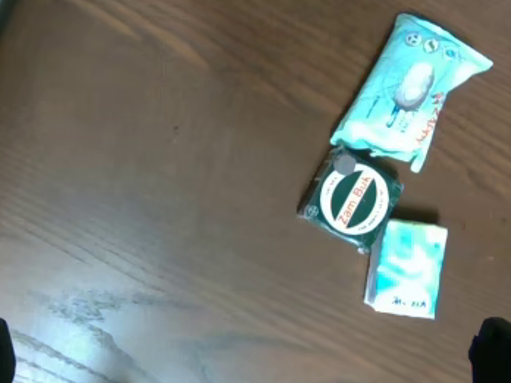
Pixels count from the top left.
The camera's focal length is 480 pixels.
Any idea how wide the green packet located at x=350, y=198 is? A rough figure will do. around 7 centimeters
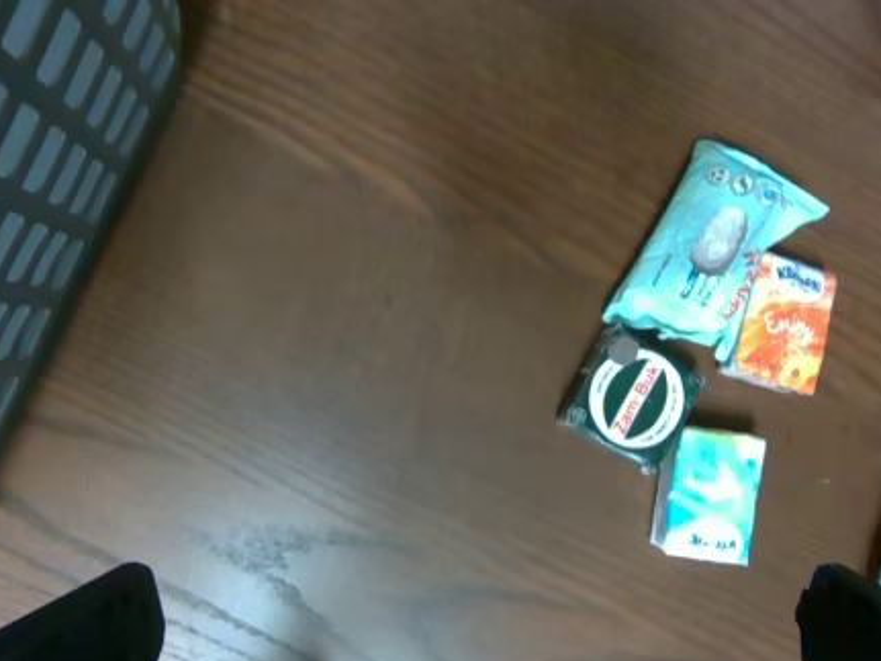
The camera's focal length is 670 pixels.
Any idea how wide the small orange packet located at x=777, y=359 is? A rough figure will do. around 5 centimeters
